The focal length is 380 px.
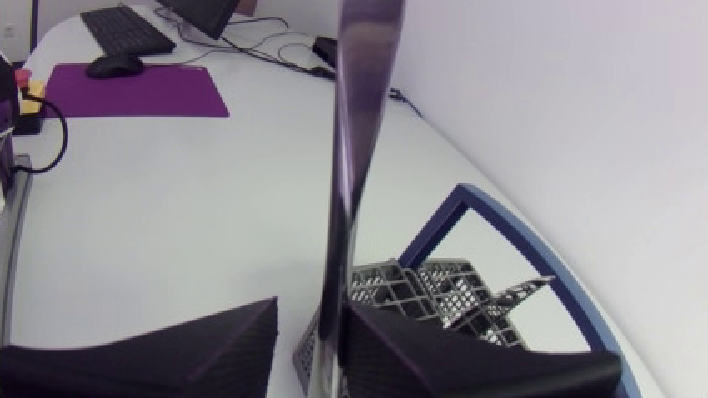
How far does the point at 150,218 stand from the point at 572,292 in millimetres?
409

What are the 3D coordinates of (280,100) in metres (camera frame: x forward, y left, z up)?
(0.775, 0.153, 0.210)

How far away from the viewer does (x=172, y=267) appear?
35.0 cm

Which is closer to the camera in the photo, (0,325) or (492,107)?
(0,325)

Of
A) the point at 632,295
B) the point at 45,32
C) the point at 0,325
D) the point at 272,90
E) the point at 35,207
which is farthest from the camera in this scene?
the point at 45,32

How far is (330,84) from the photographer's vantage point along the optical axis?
3.207 feet

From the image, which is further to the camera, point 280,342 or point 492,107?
point 492,107

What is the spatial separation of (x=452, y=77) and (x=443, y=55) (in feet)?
0.22

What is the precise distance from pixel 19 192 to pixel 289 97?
59.9 cm

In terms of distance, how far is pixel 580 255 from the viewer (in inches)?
26.78

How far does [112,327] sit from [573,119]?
83.4cm

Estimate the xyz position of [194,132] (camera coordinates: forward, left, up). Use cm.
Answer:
(55.9, 25.2, 10.8)

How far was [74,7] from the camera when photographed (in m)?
1.78

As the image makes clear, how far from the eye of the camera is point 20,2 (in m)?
1.54

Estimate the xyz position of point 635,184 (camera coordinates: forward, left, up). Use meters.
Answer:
(0.579, -0.543, 0.032)

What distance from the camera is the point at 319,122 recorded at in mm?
749

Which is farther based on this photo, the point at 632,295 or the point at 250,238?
the point at 632,295

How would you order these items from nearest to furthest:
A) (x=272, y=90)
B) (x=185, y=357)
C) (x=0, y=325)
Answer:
(x=185, y=357)
(x=0, y=325)
(x=272, y=90)

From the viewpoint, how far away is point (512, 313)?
0.50 metres

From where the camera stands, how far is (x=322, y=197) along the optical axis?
0.55 metres

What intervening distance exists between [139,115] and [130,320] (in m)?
0.39

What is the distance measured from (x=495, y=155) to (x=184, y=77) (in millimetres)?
717

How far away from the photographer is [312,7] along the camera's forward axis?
58.98 inches
